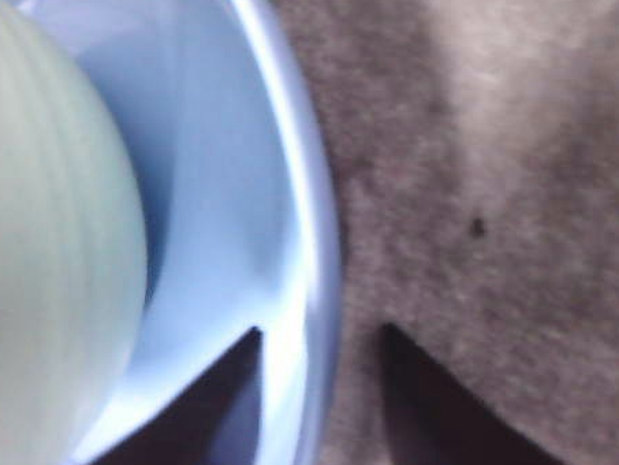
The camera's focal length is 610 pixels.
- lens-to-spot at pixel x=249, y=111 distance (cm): 13
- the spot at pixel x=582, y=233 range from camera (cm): 10
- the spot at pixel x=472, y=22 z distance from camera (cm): 10
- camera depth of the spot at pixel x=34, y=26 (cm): 13
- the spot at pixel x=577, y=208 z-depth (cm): 10
